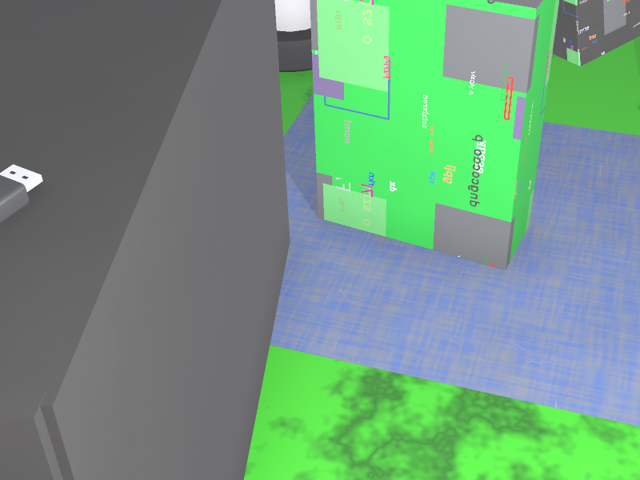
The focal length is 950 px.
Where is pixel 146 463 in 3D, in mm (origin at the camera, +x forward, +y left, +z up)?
(361, 66, -85)

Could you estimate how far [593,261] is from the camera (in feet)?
2.420

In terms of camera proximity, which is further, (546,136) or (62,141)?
(546,136)

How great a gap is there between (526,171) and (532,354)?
13.7 centimetres

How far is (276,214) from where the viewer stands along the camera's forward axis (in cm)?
68.5

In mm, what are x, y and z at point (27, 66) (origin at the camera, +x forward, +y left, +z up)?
(419, 129, 76)

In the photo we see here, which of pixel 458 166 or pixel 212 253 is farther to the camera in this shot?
pixel 458 166

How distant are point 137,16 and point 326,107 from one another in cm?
27.9

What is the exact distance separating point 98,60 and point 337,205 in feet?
1.220

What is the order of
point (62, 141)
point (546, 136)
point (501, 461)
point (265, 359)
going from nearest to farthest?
point (62, 141) → point (501, 461) → point (265, 359) → point (546, 136)

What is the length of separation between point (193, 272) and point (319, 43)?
311mm

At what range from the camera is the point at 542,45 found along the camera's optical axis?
0.643 metres

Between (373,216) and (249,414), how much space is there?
0.744 ft

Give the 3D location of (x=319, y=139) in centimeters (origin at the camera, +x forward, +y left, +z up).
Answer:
(74.1, 0.0, 7.8)

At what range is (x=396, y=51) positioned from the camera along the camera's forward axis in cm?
66.3

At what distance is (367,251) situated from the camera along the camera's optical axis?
75.5 cm

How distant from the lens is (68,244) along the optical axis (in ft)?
1.044

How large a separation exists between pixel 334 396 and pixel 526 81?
0.245 meters

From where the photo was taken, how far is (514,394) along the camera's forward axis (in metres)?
0.633

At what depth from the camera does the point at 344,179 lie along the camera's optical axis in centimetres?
75.3

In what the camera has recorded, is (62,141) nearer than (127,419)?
No

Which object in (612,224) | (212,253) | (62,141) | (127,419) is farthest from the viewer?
(612,224)

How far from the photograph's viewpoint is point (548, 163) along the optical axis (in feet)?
2.771
